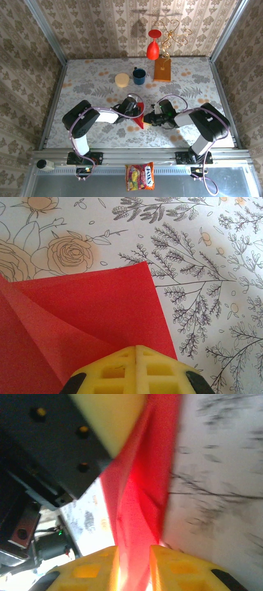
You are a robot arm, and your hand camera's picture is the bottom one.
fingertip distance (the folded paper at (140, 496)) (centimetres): 3.4
